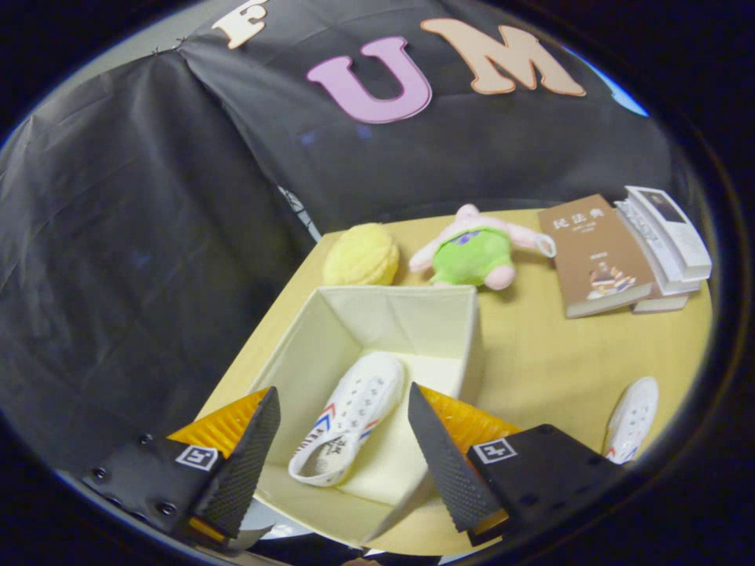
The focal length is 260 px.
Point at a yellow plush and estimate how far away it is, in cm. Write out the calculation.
Pixel: (361, 260)
Endpoints: (328, 254), (399, 254)
Apparent span = 399 - 328 = 71 px
Real span ≈ 14.0 cm
Depth = focal length * real span / apparent span = 260 * 14.0 / 71 = 51.3 cm
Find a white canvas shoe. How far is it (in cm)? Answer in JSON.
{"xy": [365, 398], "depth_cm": 27.3}
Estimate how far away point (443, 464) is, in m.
0.077
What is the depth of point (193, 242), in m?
0.586
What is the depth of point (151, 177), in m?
0.465
